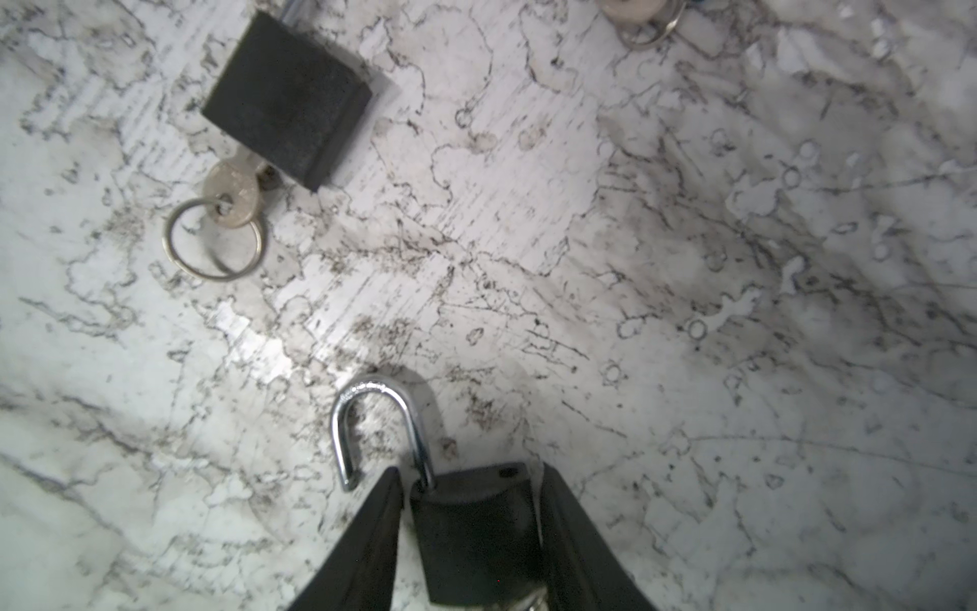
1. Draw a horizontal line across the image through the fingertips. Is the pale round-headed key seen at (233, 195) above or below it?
In the image, the pale round-headed key seen at (233, 195) is above the fingertips.
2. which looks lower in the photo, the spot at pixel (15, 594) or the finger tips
In the photo, the spot at pixel (15, 594) appears lower than the finger tips.
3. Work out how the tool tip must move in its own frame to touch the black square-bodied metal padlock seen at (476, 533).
From the current fingertip position, the black square-bodied metal padlock seen at (476, 533) is reached by moving 0.002 meters to the right, 0.000 meters down and 0.011 meters back.
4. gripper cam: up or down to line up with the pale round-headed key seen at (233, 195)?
For the jaws to point directly at the pale round-headed key seen at (233, 195), the camera frame direction is up.
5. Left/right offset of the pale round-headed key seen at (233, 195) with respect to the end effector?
Centering the tool tip on the pale round-headed key seen at (233, 195) calls for a sideways translation of 0.059 meters to the left.
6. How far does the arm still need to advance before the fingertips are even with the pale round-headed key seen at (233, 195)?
Counting only the direction the gripper points, the pale round-headed key seen at (233, 195) is ahead of the jaw tips by 0.025 meters.
